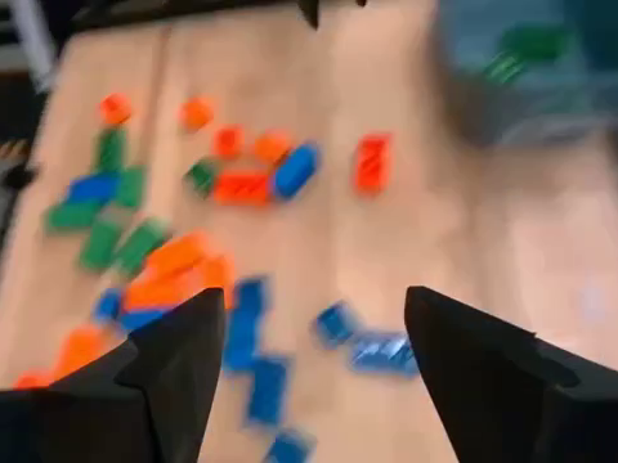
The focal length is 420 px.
**When pixel columns are numbered from the left, which object has the smaller column index, the green block at pixel (104, 233) or the orange block at pixel (242, 187)?**
the green block

**If the green block at pixel (104, 233) slides left in the image, does the sideways gap between it and the orange block at pixel (242, 187) get smaller?**
no

